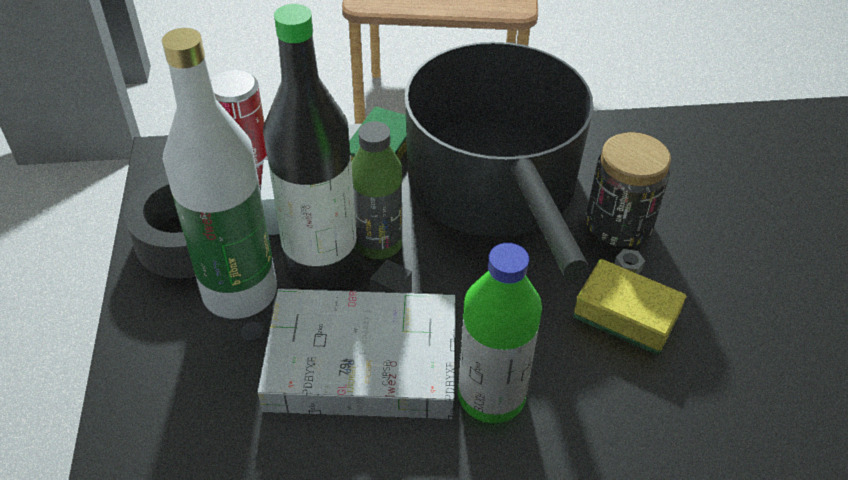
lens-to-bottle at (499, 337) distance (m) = 0.681
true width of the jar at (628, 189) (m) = 0.071
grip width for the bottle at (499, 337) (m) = 0.060
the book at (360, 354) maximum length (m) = 0.172
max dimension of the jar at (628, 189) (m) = 0.119
